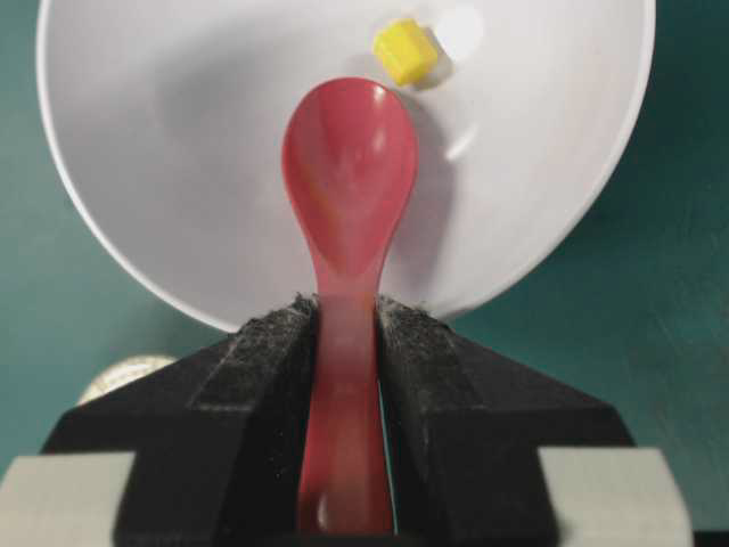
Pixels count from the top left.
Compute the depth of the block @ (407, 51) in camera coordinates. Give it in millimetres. About 204 mm from the camera.
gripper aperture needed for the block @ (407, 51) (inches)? 0.5 in wide.
